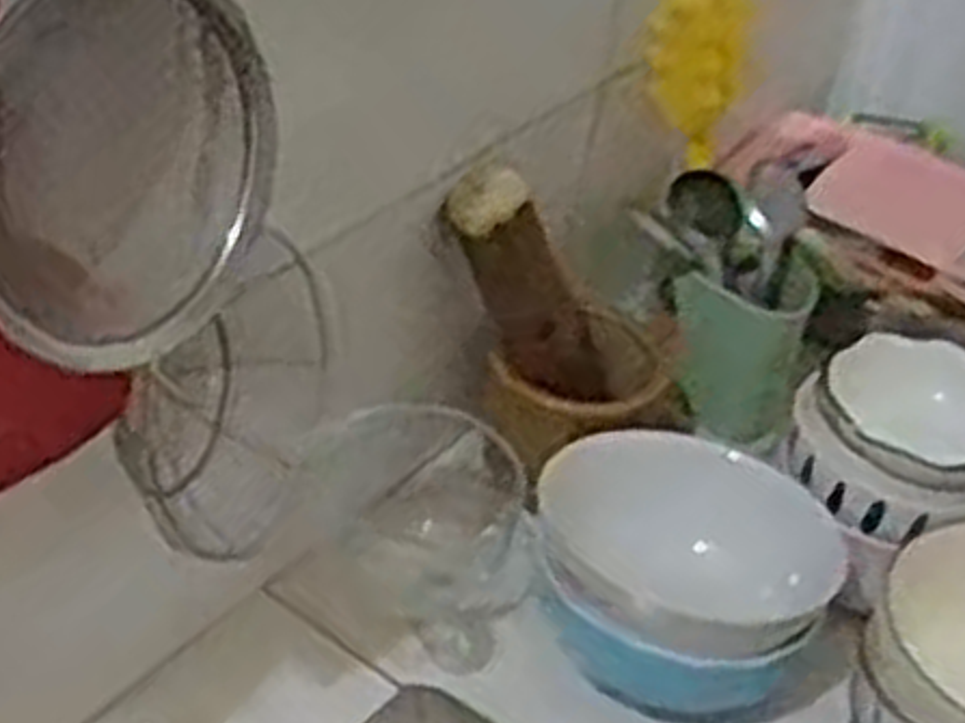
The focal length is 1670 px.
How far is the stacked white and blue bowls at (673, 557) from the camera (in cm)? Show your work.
Opposite edges: (540, 571), (848, 571)
Physical span ≈ 15.1 cm
Apparent span = 848 − 540 = 308 px
Distance = focal length × physical span / apparent span = 1670 × 15.1 / 308 = 81.9 cm
